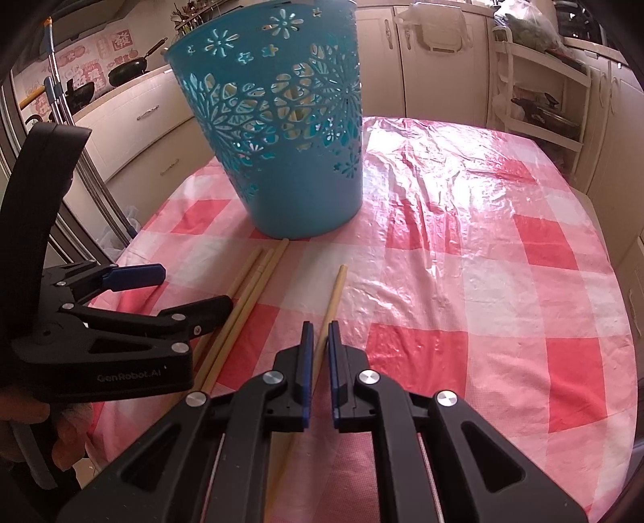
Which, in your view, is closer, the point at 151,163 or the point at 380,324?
the point at 380,324

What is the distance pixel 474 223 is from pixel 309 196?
12.1cm

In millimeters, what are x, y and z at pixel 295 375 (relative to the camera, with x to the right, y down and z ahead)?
(-9, 37, 80)

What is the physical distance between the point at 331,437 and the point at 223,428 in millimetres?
53

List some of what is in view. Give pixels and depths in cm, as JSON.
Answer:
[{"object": "single chopstick", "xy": [336, 290], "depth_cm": 14.2}, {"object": "basket", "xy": [282, 141], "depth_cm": 11.6}]

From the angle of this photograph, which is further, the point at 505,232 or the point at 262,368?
the point at 505,232

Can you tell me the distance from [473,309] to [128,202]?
1.226 m

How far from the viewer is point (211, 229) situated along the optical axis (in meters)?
0.205

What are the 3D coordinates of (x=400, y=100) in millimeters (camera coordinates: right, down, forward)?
(374, -810, 935)

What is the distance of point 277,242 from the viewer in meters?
0.179

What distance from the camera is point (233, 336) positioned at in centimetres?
13.3

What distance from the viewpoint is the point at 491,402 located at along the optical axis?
0.083 meters

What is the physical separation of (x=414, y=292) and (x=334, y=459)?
97 millimetres

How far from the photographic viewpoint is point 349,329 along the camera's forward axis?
12.6 centimetres

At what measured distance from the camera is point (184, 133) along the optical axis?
42.68 inches

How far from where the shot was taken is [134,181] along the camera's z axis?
83.3 cm

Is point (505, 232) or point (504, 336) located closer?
point (504, 336)

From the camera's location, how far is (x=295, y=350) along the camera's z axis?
99 mm
